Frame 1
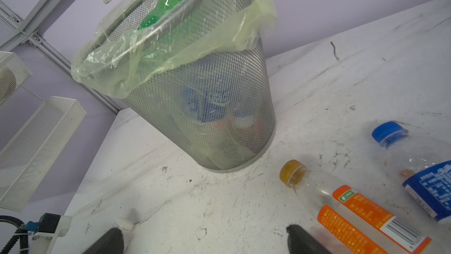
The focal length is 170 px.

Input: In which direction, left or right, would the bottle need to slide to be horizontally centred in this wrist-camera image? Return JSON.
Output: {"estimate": "left"}
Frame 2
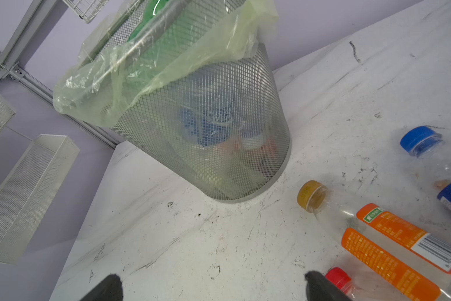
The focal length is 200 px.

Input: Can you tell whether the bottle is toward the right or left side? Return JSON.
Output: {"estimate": "right"}
